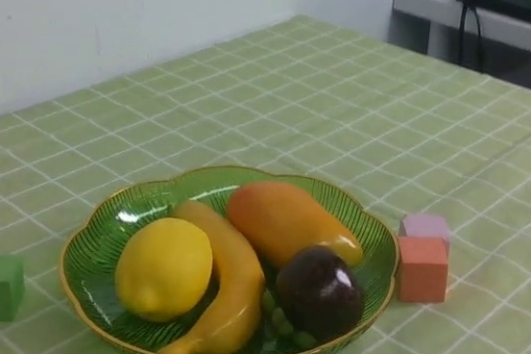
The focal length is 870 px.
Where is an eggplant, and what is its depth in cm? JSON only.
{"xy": [315, 303], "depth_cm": 57.5}
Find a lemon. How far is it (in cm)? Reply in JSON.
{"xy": [161, 276], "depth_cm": 58.5}
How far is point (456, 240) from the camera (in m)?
0.75
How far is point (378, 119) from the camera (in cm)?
96.7
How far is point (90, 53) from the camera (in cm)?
99.8
